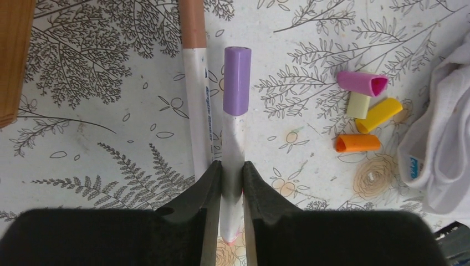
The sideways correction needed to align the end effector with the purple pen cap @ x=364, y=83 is eight centimetres to the right.
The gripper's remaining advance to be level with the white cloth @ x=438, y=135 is three centimetres.
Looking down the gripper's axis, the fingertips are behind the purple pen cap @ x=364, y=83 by three centimetres.
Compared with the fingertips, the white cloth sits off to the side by fifteen centimetres to the right.
